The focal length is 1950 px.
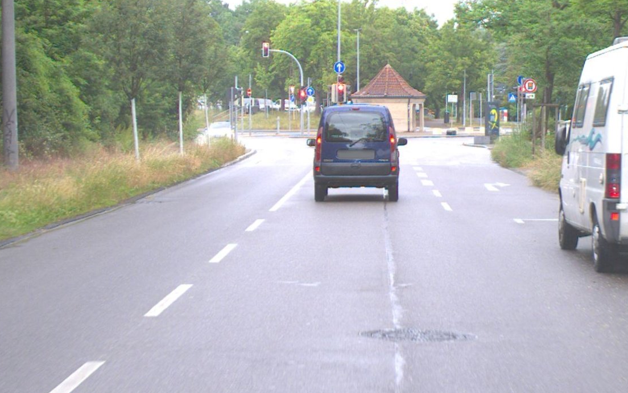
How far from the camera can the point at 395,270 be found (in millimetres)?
20153

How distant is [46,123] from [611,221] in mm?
45969

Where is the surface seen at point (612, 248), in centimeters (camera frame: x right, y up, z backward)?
(316, -54, -2059)

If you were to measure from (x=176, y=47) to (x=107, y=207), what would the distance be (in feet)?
40.0

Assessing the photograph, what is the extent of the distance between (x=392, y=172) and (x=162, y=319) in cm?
2090

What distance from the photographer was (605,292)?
1810 cm

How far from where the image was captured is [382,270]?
20344 mm

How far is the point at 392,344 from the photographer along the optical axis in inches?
533

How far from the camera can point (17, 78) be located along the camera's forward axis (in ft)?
210

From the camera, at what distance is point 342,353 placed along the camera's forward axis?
520 inches

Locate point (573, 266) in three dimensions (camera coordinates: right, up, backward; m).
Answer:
(2.85, -0.77, -21.29)

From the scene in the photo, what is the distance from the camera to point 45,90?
62757 mm

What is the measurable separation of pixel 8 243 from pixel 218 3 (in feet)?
104

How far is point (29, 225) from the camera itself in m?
29.6

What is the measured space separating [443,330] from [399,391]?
3389mm

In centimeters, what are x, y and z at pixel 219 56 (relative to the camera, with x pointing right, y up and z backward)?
(-274, 403, -5643)

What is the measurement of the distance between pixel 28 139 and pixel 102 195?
18.9 meters

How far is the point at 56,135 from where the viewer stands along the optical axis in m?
64.7
